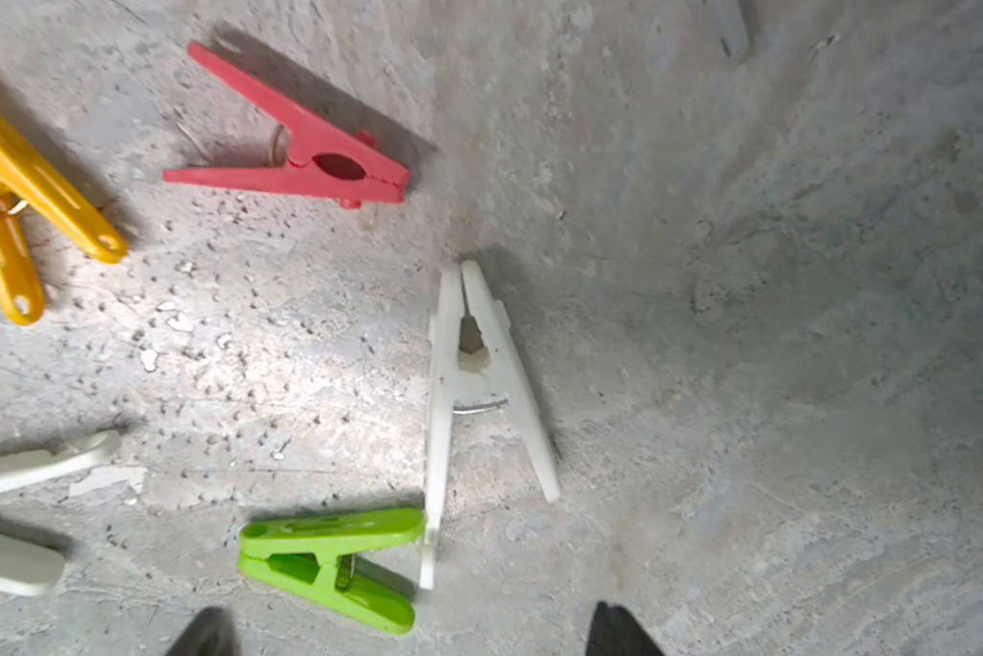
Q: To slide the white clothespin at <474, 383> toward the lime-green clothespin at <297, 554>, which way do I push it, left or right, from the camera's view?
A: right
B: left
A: B: left
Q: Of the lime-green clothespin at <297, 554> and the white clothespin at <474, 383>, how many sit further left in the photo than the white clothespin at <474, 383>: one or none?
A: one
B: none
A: A: one
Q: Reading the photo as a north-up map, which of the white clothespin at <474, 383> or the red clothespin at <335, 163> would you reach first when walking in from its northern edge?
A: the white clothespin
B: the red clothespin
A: B: the red clothespin
